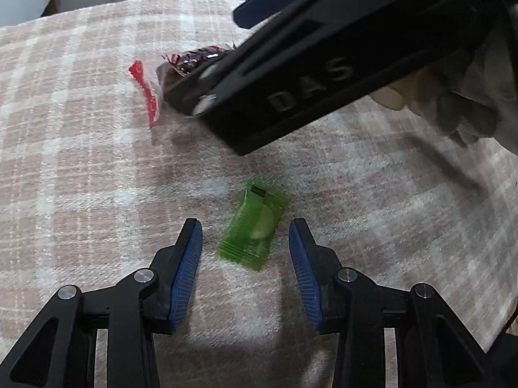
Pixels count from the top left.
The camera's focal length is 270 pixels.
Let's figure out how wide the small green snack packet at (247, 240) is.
2.2 cm
